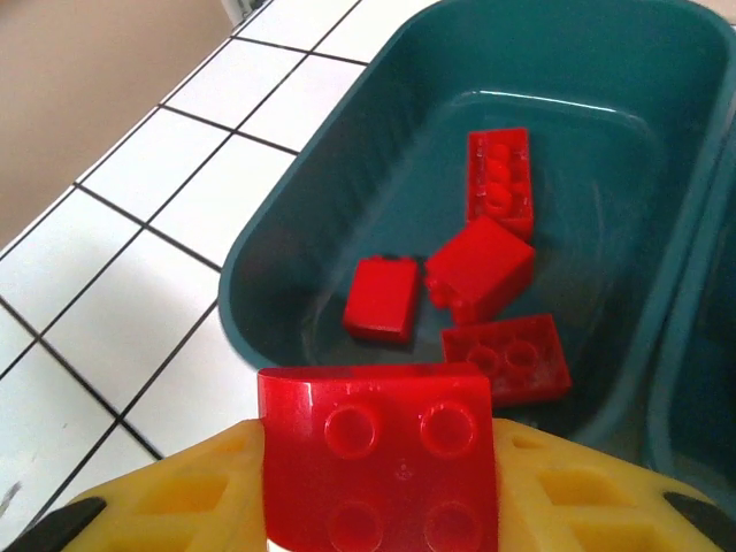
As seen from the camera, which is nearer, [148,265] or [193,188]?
[148,265]

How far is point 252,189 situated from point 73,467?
19.7 centimetres

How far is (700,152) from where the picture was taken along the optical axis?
16.7cm

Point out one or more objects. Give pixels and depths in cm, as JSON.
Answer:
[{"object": "red lego", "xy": [374, 437], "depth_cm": 6.7}]

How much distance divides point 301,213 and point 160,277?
5.03 inches

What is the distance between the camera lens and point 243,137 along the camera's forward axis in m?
0.350

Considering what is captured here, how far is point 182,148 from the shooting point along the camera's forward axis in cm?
36.2

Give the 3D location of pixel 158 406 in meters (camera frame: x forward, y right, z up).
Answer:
(0.248, -0.115, -0.069)

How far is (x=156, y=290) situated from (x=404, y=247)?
0.532 ft

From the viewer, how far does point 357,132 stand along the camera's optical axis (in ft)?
0.808

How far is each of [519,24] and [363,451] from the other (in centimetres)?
26.7

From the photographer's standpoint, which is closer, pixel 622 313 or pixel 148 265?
pixel 622 313

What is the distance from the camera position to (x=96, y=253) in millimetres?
324

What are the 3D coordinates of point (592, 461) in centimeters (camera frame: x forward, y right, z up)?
(7.0, 3.5, -2.8)

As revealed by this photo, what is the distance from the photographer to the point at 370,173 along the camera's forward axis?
0.265 metres

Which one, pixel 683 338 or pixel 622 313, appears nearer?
pixel 683 338

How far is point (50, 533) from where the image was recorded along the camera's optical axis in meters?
0.056

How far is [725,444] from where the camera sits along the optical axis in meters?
0.172
